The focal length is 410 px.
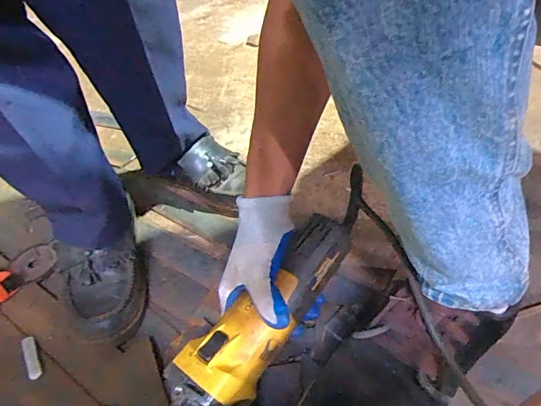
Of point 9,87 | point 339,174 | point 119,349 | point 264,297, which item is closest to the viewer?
point 264,297

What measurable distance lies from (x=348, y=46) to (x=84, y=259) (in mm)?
442

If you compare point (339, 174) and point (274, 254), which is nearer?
point (274, 254)

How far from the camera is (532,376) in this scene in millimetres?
402

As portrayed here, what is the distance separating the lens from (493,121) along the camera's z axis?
0.726 feet

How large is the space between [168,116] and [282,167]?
0.203 meters

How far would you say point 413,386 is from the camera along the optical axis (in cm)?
29.6

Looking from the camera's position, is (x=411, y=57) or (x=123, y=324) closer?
(x=411, y=57)

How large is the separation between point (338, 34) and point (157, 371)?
0.410 m

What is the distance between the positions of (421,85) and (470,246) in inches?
4.74

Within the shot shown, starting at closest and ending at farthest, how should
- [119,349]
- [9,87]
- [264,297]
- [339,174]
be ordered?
[264,297] < [9,87] < [119,349] < [339,174]

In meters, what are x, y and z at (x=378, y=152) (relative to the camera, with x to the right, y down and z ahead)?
(0.060, -0.028, 0.226)

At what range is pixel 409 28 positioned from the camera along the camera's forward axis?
7.65 inches

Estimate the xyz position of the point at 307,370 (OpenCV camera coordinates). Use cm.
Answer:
(4.0, 17.5, 42.7)

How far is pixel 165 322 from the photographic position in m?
0.517

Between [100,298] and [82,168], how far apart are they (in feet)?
0.499

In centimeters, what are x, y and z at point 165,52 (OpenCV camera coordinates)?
(-11.6, -17.0, 49.0)

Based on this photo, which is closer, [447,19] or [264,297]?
[447,19]

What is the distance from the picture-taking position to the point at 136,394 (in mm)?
451

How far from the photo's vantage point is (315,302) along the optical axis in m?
0.422

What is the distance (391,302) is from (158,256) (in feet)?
1.271

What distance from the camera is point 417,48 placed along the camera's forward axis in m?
0.200

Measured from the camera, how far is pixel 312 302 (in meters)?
0.420
